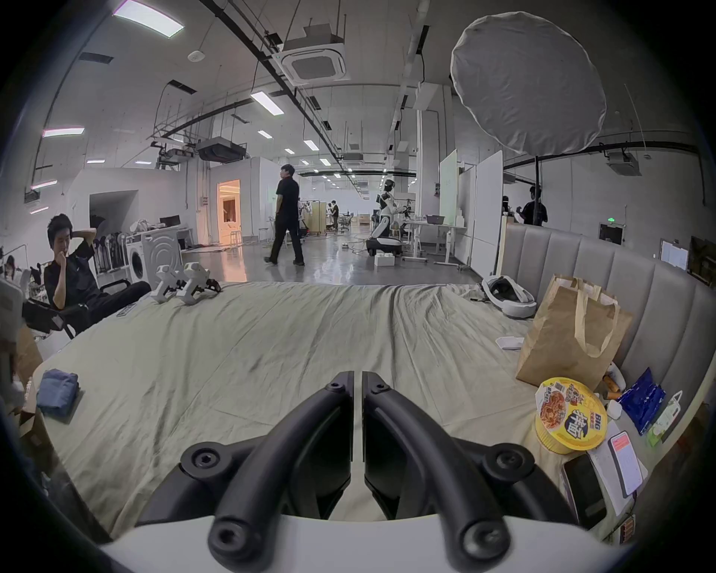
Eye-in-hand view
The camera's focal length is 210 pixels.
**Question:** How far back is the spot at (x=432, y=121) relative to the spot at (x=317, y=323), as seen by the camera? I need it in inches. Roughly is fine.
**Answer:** 153 inches

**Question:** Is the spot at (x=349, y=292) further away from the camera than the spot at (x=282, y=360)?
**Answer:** yes

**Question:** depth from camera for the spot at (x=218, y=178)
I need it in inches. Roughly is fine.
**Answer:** 228 inches

